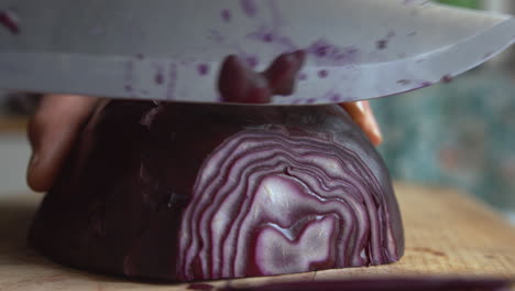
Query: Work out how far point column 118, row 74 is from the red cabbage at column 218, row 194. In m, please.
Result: 0.059
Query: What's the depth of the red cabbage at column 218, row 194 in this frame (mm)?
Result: 346
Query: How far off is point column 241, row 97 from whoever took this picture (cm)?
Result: 33.8
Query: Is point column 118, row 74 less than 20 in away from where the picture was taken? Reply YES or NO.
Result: YES
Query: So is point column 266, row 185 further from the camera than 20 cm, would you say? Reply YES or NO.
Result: YES
